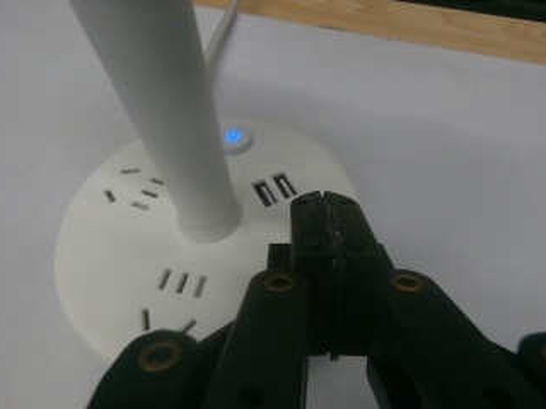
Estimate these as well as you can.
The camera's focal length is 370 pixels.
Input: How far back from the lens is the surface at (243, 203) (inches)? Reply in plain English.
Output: The surface at (243, 203) is at a depth of 5.6 inches.
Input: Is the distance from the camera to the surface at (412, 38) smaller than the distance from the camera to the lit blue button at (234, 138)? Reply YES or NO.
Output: NO
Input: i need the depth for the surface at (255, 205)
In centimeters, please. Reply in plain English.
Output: Seen from the camera, the surface at (255, 205) lies at a depth of 14.3 centimeters.
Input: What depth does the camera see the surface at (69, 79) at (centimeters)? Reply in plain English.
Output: The camera sees the surface at (69, 79) at a depth of 24.5 centimeters.
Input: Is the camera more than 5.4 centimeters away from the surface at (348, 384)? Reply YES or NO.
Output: YES
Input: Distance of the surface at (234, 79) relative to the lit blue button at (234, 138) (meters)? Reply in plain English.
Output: The 3D distance between the lit blue button at (234, 138) and the surface at (234, 79) comes to 0.092 meters.
